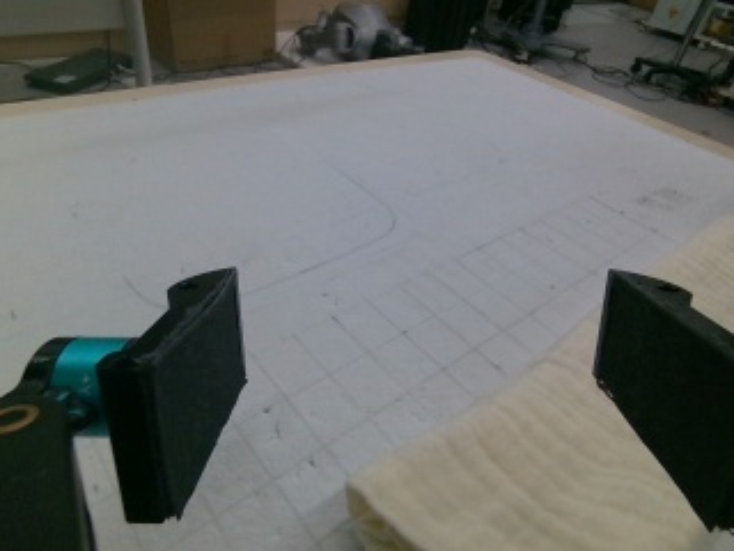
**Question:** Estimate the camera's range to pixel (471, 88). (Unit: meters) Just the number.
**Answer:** 0.486

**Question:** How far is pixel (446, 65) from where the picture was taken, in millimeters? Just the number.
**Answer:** 536

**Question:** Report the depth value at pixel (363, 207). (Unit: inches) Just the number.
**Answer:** 11.3

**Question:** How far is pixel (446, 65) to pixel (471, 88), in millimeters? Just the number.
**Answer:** 68

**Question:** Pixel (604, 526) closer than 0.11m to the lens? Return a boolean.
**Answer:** false

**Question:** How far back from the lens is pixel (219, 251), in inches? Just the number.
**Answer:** 9.4

